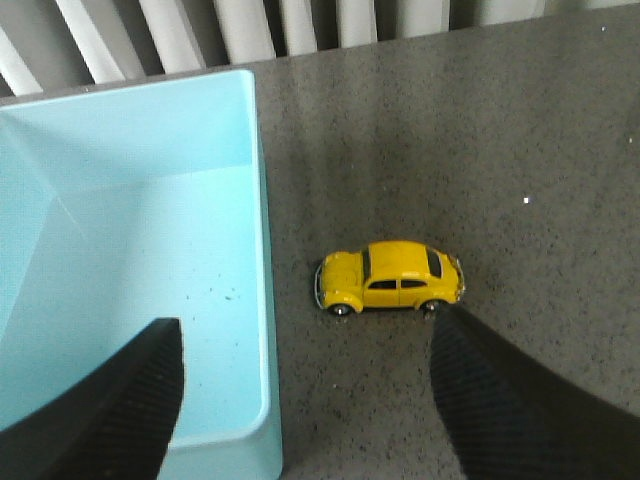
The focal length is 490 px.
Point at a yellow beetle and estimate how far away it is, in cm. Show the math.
Position in the image: (394, 274)
Edges: (315, 280), (462, 273)
Size in pixels = √((462 - 315)² + (280 - 273)²) = 147 px
True size ≈ 11.3 cm
Distance = focal length × true size / size in pixels = 490 × 11.3 / 147 = 37.7 cm
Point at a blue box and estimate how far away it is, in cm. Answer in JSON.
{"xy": [134, 222], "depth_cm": 47.1}
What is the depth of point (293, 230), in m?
0.445
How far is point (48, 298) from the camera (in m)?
0.420
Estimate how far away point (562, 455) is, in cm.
6.5
